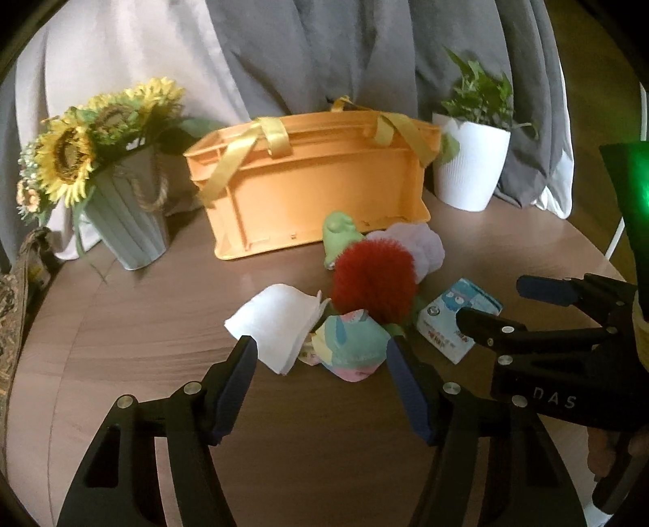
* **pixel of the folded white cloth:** (x=276, y=324)
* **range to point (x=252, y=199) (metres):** 0.257
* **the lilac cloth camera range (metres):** 0.212
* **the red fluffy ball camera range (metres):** 0.183
